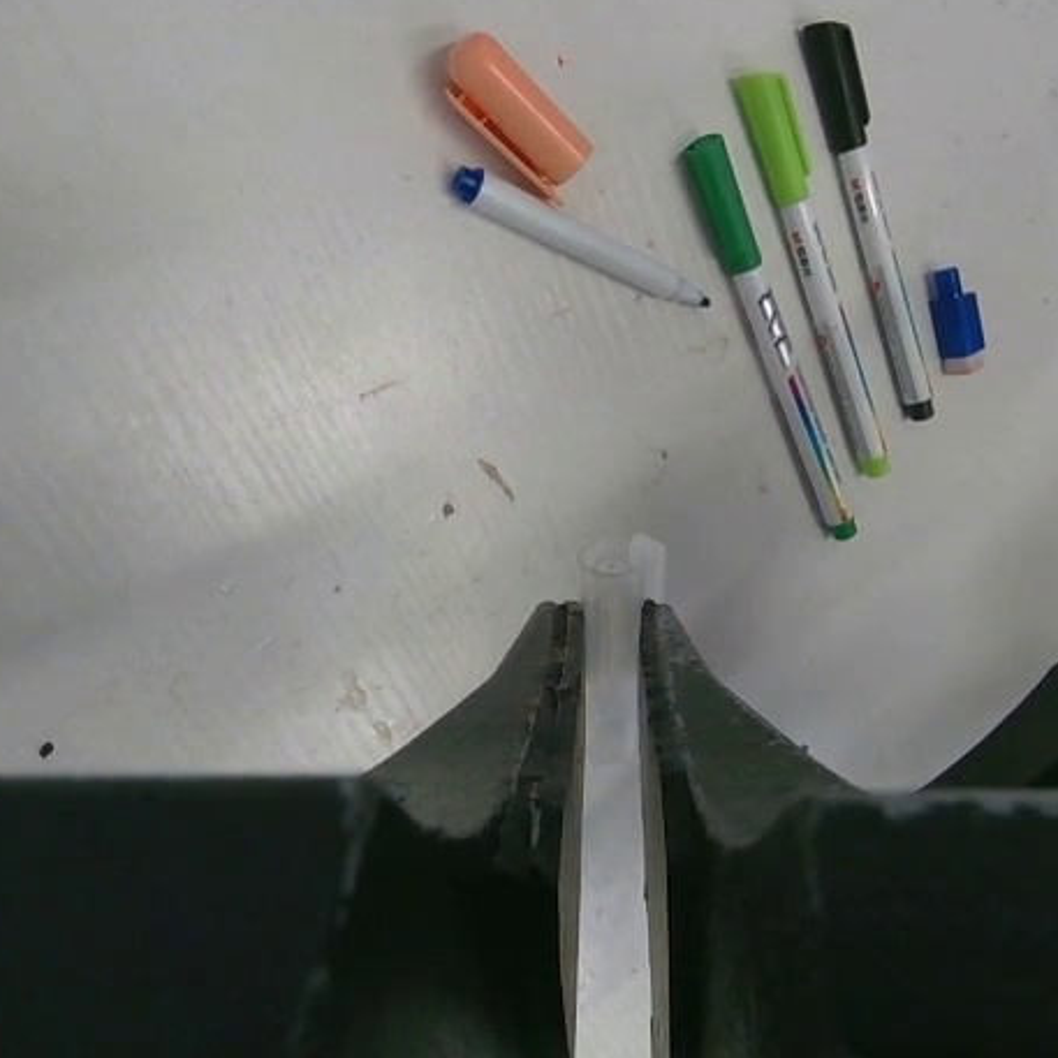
closer to viewer the pen at x=709, y=167 vs the blue cap at x=954, y=309: the pen
dist the orange cap at x=491, y=89 to the blue cap at x=954, y=309: 20 cm
the orange cap at x=491, y=89 measured length: 4 cm
